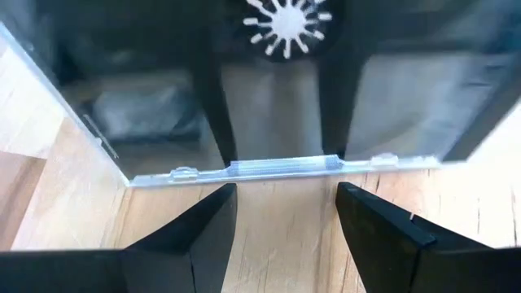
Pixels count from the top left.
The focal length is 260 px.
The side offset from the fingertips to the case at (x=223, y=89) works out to 1 inch left.
